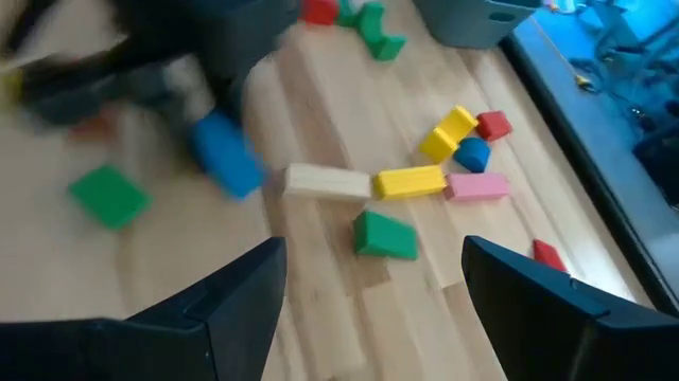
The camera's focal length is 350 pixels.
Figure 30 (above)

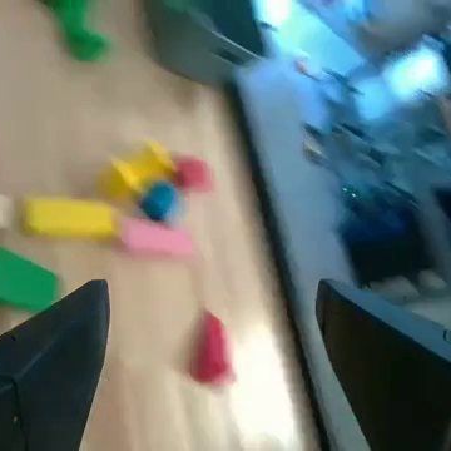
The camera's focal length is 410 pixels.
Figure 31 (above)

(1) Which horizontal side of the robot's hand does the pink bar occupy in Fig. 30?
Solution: right
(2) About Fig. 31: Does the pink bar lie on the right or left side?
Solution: left
